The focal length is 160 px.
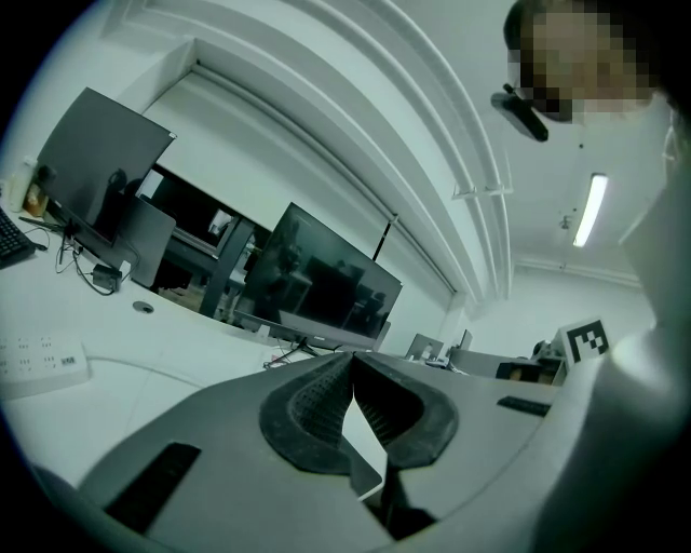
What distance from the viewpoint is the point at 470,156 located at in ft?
2.39

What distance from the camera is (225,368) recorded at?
0.990 feet

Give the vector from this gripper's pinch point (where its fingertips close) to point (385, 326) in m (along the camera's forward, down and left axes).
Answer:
(0.841, 0.259, -0.221)

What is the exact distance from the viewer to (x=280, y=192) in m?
0.76

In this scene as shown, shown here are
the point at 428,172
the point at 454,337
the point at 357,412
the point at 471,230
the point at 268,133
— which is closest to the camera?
the point at 357,412

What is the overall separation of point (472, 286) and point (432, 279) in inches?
37.69

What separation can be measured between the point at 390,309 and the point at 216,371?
2.244 feet

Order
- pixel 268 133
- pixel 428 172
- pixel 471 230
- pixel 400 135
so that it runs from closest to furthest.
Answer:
pixel 268 133
pixel 400 135
pixel 428 172
pixel 471 230

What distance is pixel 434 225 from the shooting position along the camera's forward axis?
1.28m

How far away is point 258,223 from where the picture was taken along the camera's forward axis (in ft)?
2.41

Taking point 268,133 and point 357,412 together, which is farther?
point 268,133

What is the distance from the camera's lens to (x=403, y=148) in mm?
818

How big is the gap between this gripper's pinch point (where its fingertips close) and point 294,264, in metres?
0.40

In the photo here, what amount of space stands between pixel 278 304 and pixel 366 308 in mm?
350

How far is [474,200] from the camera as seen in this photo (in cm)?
92.1

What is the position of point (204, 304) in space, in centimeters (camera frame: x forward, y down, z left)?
(65.5, 14.4, 71.7)

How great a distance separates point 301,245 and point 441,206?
1.18 m

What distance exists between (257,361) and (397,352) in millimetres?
1538

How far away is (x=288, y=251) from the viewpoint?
446 mm

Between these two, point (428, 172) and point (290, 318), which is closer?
point (290, 318)

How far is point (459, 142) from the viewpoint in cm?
68.1

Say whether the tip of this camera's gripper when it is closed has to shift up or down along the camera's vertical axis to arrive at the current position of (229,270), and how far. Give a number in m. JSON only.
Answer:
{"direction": "up", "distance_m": 0.077}

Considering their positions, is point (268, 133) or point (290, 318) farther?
point (268, 133)

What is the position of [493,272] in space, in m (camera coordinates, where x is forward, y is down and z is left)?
(1.609, -0.032, -1.783)

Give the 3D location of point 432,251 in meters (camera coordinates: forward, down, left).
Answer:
(1.486, -0.237, -0.824)

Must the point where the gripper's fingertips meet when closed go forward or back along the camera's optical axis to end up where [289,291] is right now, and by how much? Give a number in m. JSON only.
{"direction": "forward", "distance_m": 0.360}

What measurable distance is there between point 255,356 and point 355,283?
41.4 cm
